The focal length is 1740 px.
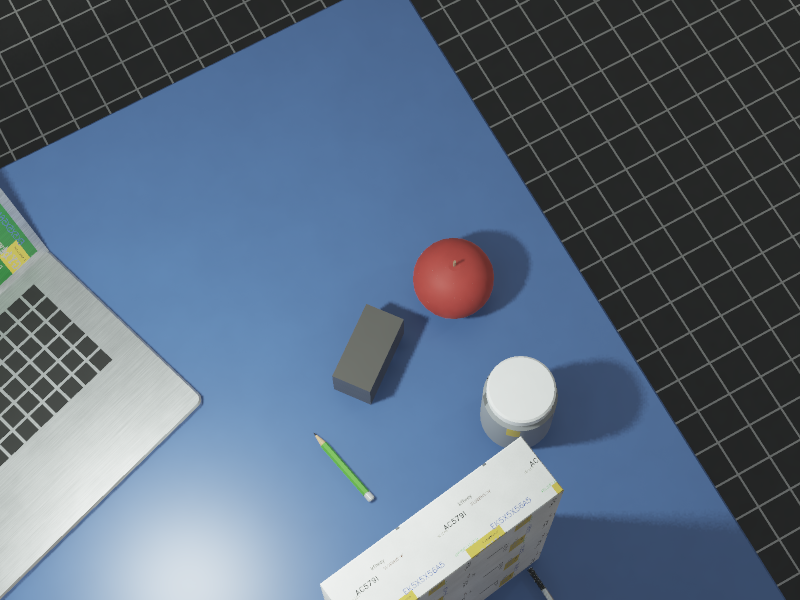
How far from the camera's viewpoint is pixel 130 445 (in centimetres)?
163.5

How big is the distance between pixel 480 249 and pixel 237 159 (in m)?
0.272

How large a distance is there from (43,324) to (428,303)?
37.2 cm

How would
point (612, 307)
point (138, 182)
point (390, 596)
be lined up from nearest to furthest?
1. point (390, 596)
2. point (138, 182)
3. point (612, 307)

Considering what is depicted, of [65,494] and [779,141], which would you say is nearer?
[65,494]

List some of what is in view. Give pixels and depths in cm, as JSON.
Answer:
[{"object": "pencil", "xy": [345, 469], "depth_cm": 163.1}]

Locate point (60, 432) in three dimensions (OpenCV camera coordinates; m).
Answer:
(-0.320, 0.125, 1.639)

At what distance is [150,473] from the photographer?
64.48 inches

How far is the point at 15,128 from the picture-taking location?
2522 millimetres

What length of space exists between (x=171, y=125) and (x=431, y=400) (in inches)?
15.31

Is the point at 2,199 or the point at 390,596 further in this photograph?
the point at 2,199

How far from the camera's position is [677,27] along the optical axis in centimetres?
257.0

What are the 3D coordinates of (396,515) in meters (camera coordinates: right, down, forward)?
(-0.003, 0.201, 1.623)

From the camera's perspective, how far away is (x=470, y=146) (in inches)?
68.74

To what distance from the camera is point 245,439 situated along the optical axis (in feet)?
5.407

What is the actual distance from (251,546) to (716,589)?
16.96 inches

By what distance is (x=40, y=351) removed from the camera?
1665mm

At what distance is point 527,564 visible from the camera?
1591 millimetres
